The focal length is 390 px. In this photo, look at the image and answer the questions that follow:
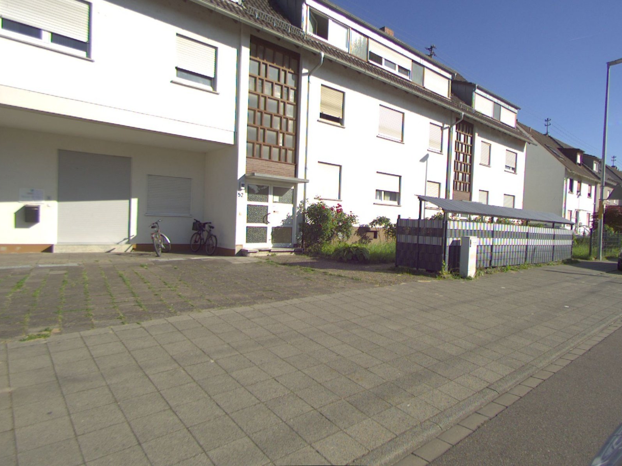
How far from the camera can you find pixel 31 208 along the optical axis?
36.6 ft

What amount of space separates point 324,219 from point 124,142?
22.3 feet

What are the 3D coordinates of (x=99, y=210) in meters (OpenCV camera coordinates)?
(-6.56, -0.67, 12.27)

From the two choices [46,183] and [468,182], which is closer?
[46,183]

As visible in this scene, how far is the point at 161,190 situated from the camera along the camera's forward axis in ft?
43.1

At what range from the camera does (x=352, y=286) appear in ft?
24.0

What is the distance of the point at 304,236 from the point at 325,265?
3681 millimetres

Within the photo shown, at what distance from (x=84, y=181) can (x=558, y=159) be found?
112 ft

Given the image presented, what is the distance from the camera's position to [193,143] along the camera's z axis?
12428 mm

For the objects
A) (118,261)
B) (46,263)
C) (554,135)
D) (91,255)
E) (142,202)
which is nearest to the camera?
(46,263)

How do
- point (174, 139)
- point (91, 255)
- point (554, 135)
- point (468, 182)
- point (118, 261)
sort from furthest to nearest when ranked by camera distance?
point (554, 135), point (468, 182), point (174, 139), point (91, 255), point (118, 261)

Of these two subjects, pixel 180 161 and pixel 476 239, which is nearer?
pixel 476 239

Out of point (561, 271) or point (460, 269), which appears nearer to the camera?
point (460, 269)

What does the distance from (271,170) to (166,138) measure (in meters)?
3.34

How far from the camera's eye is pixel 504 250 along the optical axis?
11.2 metres

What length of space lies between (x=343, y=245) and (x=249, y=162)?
391 centimetres

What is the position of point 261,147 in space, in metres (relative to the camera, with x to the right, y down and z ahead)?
(-1.60, -2.67, 12.61)

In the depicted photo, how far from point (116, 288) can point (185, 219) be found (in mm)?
7280

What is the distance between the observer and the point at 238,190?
39.5ft

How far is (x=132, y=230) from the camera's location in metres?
12.7

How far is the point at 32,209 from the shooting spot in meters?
11.1

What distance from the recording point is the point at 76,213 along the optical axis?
11932 millimetres

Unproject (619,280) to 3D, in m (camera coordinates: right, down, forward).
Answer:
(8.51, 1.28, 10.33)
